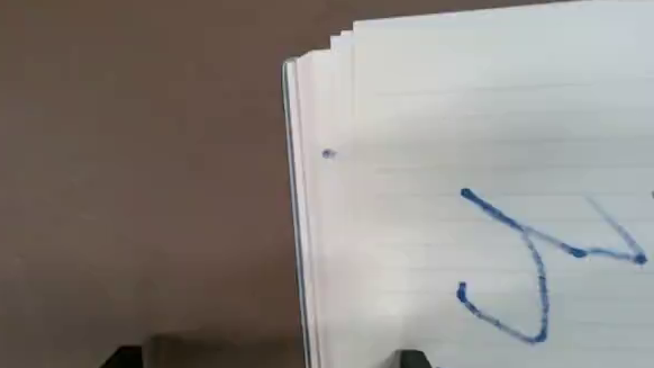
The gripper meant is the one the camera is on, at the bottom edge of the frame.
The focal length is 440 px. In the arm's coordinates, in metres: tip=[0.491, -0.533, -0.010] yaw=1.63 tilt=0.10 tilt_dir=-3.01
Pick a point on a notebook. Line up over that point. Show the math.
Notebook: at (472, 147)
Spot straight below the gripper: (273, 354)
Offset right in the picture ≈ 0.063 m
Offset up in the picture ≈ 0.071 m
Picture right, in the arm's axes = (cos(yaw), sin(yaw)) = (cos(1.63), sin(1.63)) = (-0.059, 0.998)
Picture up, in the arm's axes = (-sin(yaw), cos(yaw)) = (-0.998, -0.059)
Move = offset right · picture right + offset up · picture up = 0.063 · (-0.059, 0.998) + 0.071 · (-0.998, -0.059) = (-0.075, 0.059) m
Goal = tip + move = (0.491, -0.533) + (-0.075, 0.059) = (0.416, -0.474) m
Distance to move = √((-0.075)² + 0.059²) = 0.095 m
Lined up before moving (within 0.02 m)? 0.095 ≥ 0.02, so no
